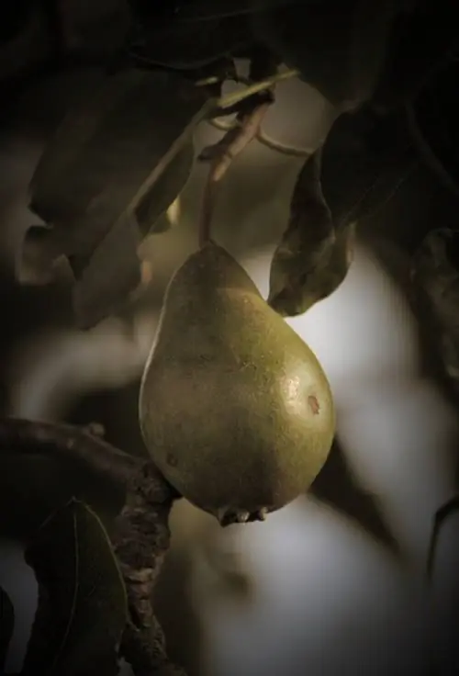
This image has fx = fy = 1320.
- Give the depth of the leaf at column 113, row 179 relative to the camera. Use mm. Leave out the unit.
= 420
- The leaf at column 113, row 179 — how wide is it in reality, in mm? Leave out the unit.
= 44
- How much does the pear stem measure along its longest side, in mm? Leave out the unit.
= 56
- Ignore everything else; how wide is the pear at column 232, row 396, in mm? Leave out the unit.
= 57
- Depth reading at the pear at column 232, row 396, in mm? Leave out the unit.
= 399
